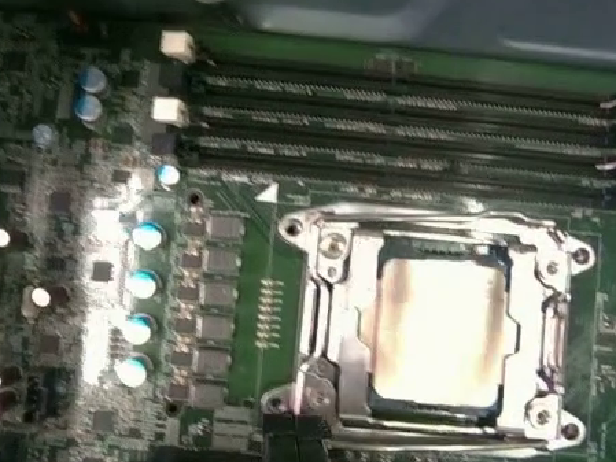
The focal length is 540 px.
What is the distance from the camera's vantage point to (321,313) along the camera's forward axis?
17.2cm

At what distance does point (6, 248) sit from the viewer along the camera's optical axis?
0.536ft

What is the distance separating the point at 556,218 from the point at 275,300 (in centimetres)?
9.7

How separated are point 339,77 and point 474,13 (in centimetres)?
4.4

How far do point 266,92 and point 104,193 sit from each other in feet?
0.204

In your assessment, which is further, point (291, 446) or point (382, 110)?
point (382, 110)

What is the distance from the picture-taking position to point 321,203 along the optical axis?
0.583 ft

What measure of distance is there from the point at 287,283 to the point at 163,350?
0.045 meters

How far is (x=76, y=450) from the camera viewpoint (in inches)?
6.49

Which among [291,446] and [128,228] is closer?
[291,446]

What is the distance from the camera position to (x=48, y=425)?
0.164 m

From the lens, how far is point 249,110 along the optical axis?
17.6cm

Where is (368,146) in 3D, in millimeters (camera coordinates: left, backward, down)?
(-19, -180, -28)

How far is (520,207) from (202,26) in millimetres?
121

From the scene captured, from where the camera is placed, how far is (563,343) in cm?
17.9

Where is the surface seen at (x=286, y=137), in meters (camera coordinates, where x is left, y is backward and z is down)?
(0.007, -0.177, -0.030)

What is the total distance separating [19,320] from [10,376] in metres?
0.018

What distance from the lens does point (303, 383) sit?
0.558 feet

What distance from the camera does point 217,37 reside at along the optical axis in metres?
0.176

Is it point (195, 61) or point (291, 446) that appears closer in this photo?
point (291, 446)

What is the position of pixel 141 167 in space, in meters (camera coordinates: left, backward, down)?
(0.054, -0.172, -0.021)
